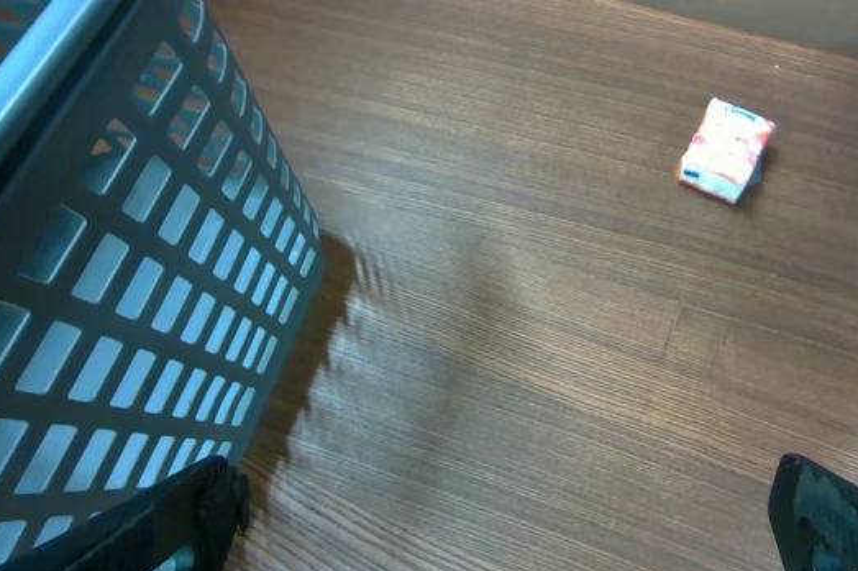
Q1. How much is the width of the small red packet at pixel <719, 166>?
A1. 2.1 in.

